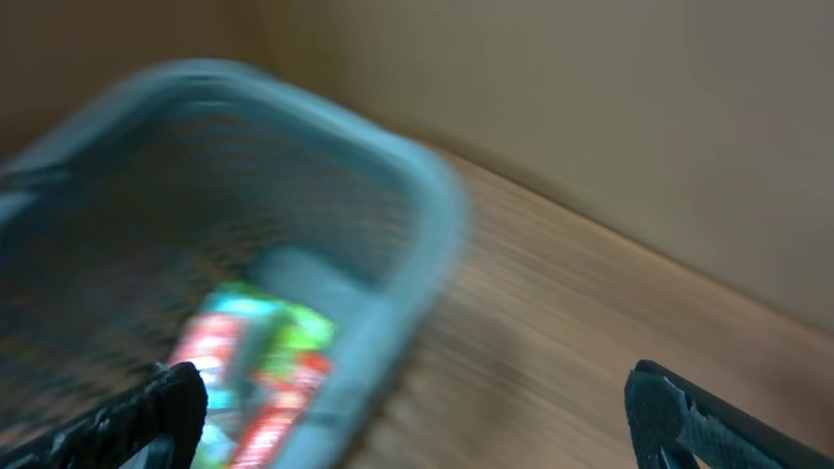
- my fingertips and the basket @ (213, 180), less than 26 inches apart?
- Yes
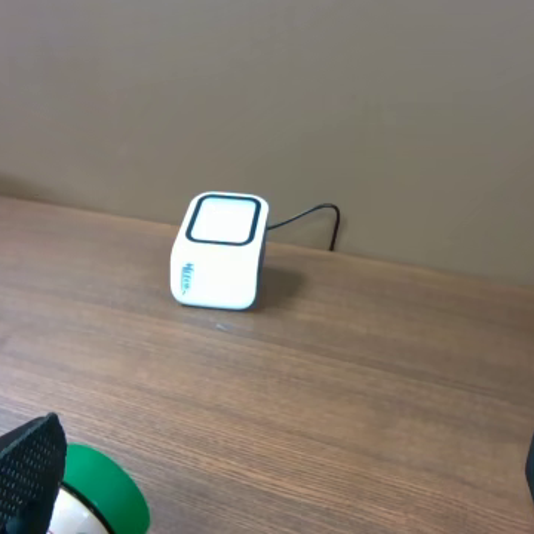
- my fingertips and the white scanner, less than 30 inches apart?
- Yes
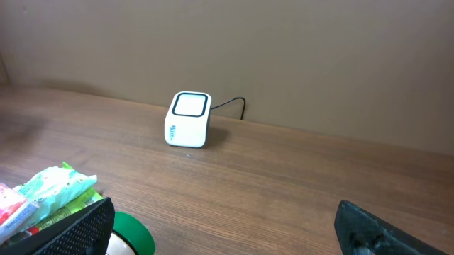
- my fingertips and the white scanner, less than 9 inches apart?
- No
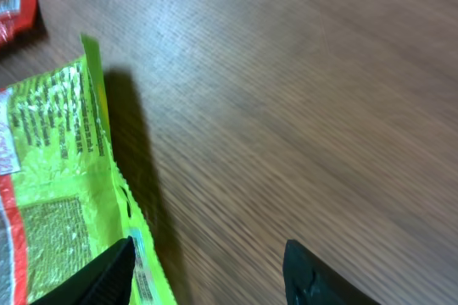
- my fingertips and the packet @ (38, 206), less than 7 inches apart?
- Yes
